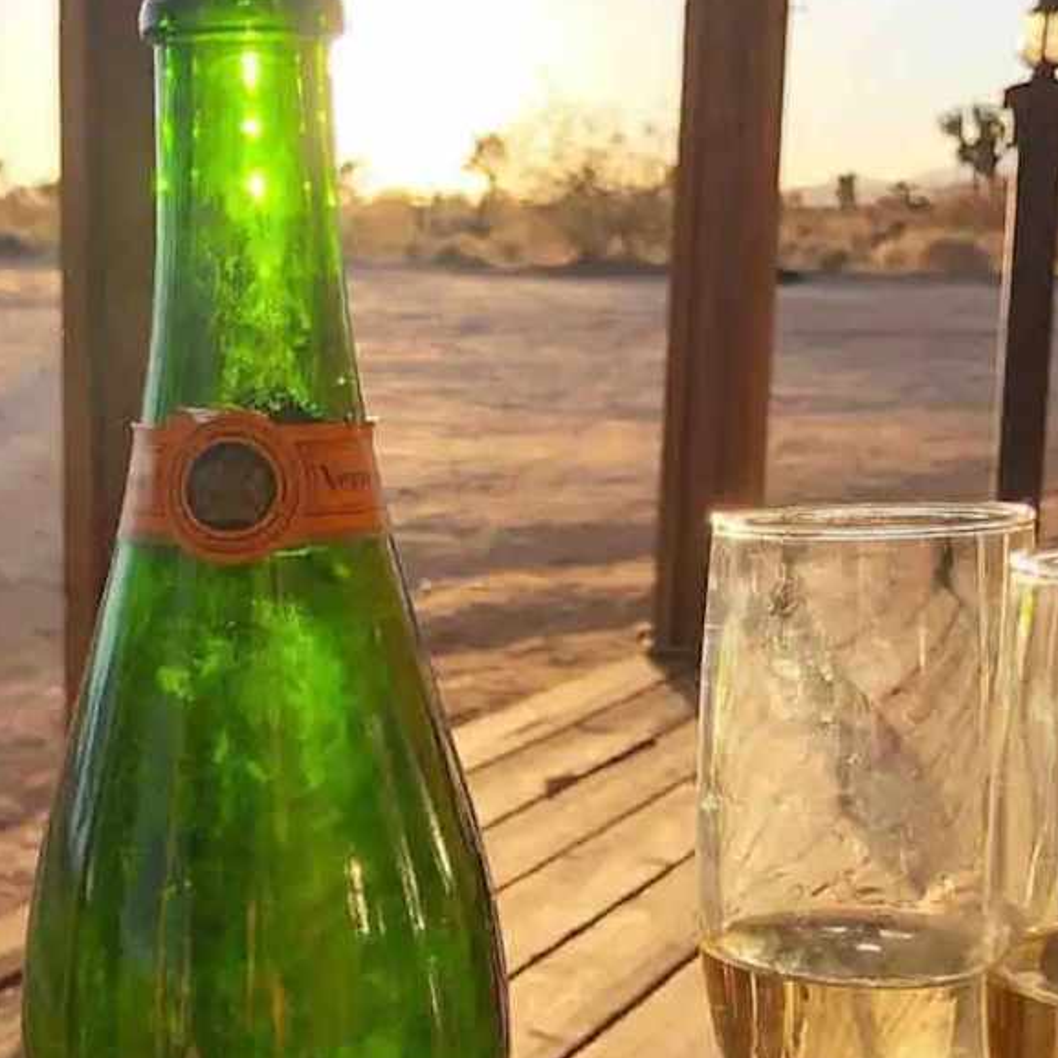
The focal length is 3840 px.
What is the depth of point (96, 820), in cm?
68.6
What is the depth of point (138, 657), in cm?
67.5
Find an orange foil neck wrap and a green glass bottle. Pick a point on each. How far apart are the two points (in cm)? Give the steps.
Orange foil neck wrap: at (252, 486), depth ~ 64.2 cm
Green glass bottle: at (272, 958), depth ~ 68.8 cm
Offset across the image ~ 7.8 cm
Depth offset = 68.8 - 64.2 = 4.6 cm
Distance = sqrt(offset across the image**2 + depth offset**2) = sqrt(7.8**2 + 4.6**2) = 9.1 cm
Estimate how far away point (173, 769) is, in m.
0.677
